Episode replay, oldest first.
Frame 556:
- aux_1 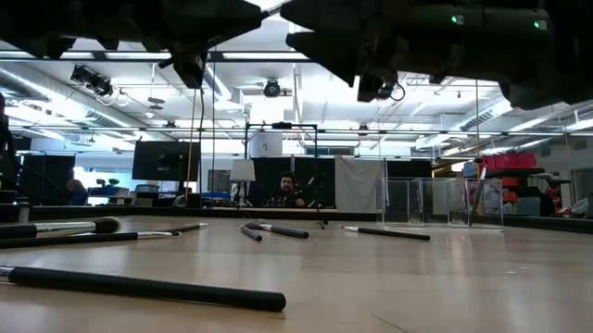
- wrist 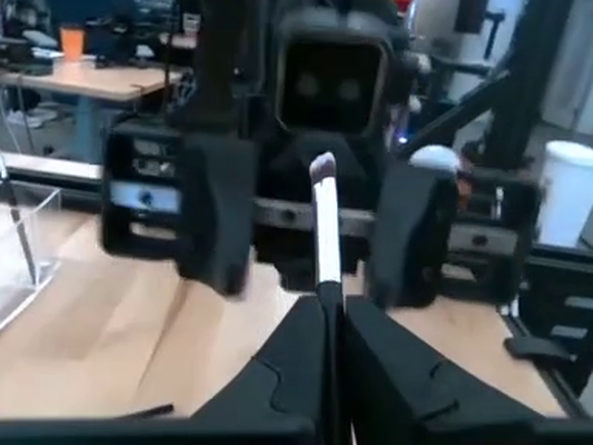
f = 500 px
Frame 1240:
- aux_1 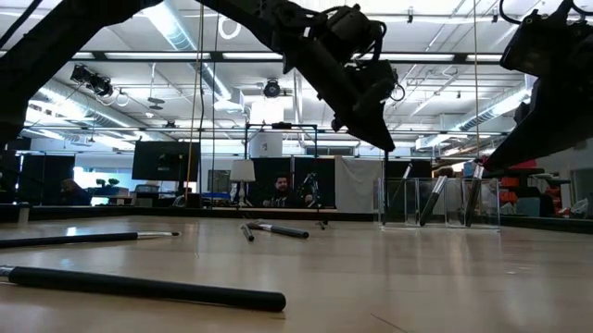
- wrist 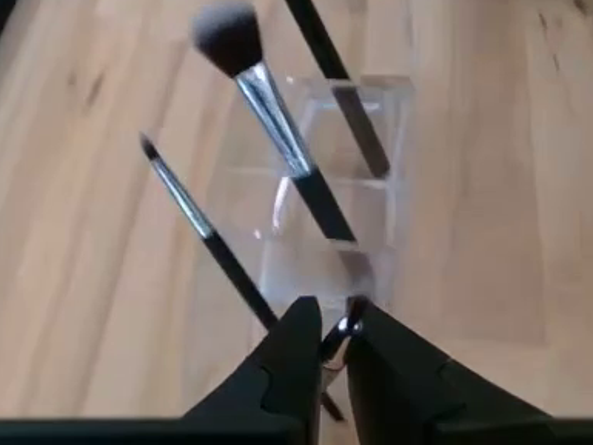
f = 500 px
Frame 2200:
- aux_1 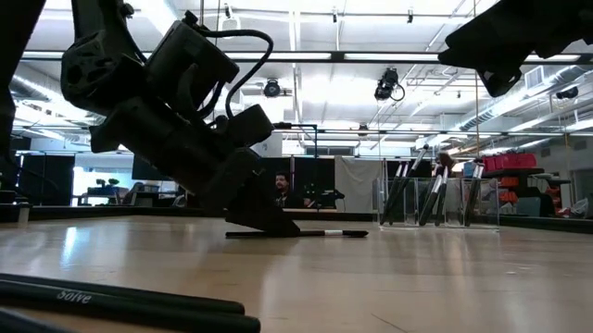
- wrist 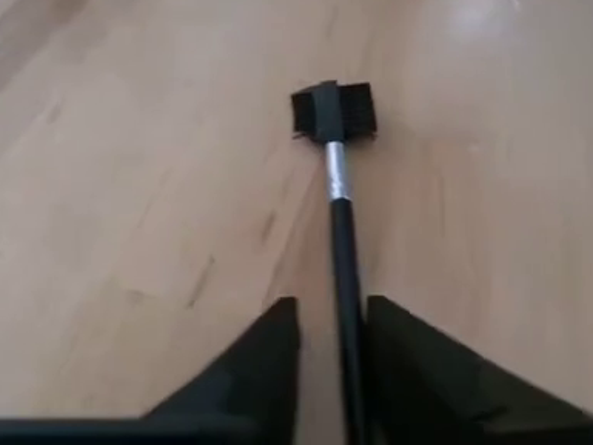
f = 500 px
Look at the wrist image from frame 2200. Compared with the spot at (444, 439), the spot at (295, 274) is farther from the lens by 31mm.
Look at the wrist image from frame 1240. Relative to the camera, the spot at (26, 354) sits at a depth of 236mm.
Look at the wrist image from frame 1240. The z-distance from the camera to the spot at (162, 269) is 248mm.
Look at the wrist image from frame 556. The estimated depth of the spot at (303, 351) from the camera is 78mm.
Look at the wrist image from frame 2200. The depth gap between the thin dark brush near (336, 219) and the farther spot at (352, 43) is 35mm.
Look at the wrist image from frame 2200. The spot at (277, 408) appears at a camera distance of 70mm.
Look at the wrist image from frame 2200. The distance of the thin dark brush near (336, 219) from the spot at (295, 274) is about 14mm.
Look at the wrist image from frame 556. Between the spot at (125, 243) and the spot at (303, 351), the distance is 163mm.
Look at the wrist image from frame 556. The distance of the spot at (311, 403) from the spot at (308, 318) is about 31mm.
